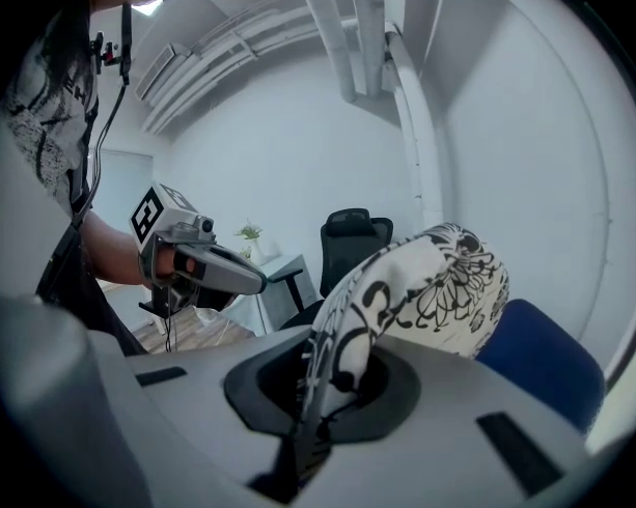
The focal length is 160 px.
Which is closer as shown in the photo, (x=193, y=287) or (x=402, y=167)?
(x=193, y=287)

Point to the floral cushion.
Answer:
(437,282)

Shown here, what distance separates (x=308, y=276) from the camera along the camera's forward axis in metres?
1.340

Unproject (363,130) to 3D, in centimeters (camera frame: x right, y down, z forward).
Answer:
(34.1, -94.4, 97.6)

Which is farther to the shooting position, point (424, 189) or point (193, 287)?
point (424, 189)

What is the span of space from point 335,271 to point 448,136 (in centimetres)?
105.8

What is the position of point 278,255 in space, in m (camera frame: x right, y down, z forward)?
(-0.347, 0.014, 1.362)

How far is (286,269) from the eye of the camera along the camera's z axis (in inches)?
41.24

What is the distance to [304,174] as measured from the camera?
118.1 centimetres

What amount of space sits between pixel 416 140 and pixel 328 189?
0.726 metres

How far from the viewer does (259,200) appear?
1345 mm

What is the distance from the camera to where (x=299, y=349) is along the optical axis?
0.245 feet

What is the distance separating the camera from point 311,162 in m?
1.143

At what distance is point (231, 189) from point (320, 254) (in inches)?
44.15

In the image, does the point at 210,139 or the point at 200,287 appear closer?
the point at 200,287

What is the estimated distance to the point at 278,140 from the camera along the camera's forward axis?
3.877 feet

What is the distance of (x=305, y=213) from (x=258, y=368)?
124.7cm

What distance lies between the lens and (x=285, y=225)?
1.312m
